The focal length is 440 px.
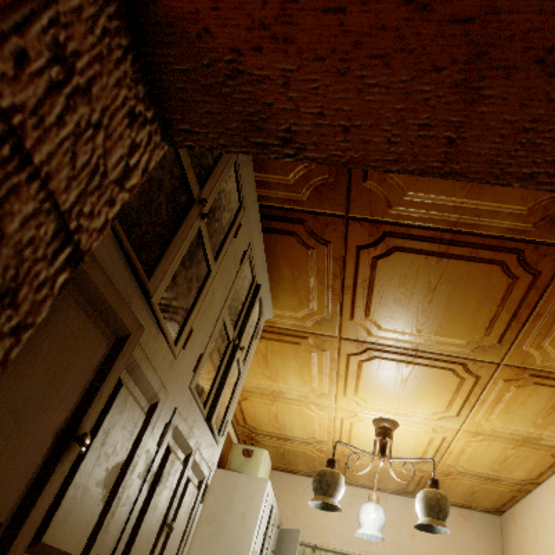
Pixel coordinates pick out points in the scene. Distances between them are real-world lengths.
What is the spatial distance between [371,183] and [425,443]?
2.27m

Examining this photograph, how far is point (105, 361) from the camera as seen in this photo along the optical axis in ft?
2.77

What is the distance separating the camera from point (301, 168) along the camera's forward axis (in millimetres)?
1590

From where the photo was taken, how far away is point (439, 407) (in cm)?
262

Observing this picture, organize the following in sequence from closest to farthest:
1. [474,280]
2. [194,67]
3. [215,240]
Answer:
1. [194,67]
2. [215,240]
3. [474,280]

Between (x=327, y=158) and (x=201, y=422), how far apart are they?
112 centimetres

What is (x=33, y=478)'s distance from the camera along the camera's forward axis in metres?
0.71

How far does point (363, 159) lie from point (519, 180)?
0.20 m

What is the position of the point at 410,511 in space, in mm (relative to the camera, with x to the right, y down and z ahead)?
(1248, 2182, 3940)

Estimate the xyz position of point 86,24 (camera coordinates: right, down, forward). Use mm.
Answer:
(-181, -244, 460)

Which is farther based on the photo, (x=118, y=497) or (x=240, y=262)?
(x=240, y=262)

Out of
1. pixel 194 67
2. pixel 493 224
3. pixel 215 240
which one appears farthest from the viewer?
pixel 493 224

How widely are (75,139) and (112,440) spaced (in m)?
0.68

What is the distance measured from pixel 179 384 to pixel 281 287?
3.17 feet

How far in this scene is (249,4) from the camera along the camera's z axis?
0.48 m

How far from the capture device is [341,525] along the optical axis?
393 centimetres

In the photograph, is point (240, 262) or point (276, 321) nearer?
point (240, 262)

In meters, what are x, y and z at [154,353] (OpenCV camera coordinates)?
(-0.28, 0.18, 1.08)

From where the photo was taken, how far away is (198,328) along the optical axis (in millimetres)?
1319

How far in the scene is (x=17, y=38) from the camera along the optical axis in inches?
15.3

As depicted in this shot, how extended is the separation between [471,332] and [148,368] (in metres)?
1.56

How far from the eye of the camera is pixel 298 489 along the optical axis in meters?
4.18

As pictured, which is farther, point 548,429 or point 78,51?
point 548,429
